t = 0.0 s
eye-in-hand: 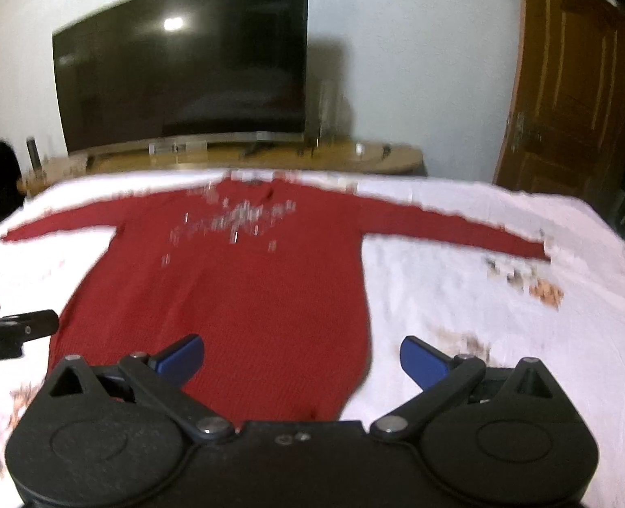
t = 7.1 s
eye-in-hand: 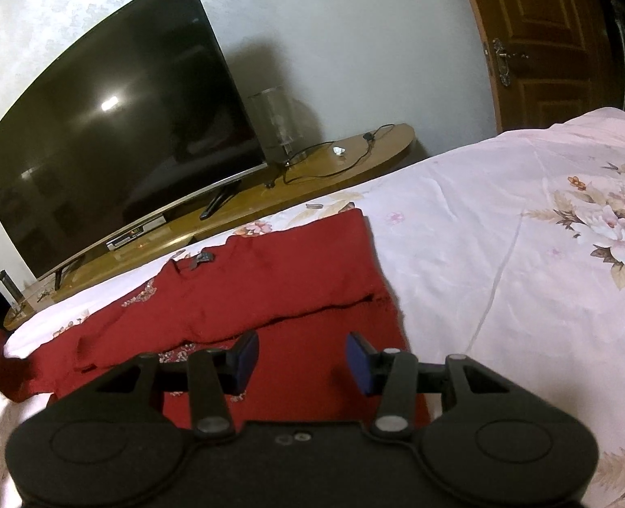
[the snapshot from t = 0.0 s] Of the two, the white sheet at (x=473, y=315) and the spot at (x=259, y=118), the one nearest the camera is the white sheet at (x=473, y=315).
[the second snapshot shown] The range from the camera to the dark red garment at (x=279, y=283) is 12.6 inches.
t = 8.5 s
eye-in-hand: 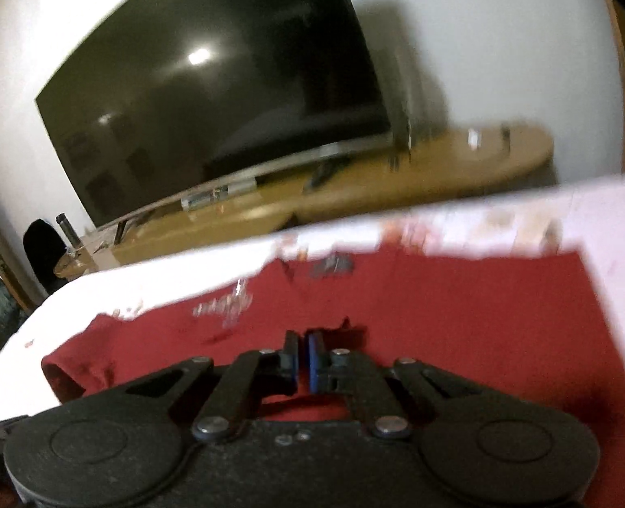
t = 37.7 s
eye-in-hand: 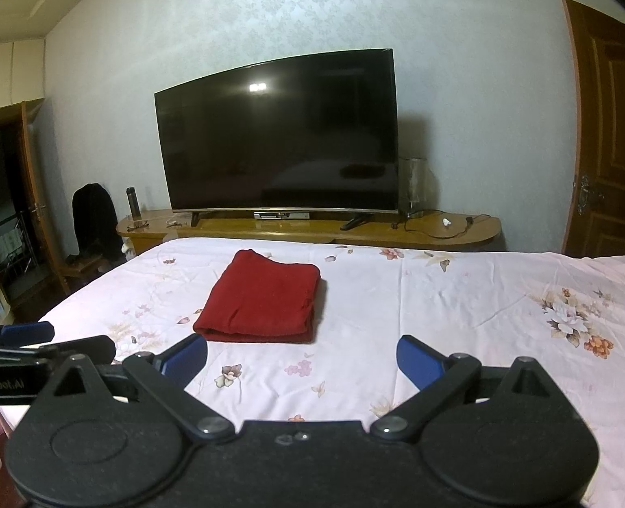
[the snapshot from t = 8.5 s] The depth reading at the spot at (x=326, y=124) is 27.7 inches.
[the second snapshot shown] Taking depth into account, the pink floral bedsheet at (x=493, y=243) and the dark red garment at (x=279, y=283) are 9.1 inches apart.
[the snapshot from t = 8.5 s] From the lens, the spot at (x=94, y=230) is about 52.2 inches away.
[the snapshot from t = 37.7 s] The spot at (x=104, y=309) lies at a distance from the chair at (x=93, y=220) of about 75.3 inches.
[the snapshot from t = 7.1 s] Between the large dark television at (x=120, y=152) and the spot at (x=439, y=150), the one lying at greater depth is the spot at (x=439, y=150).
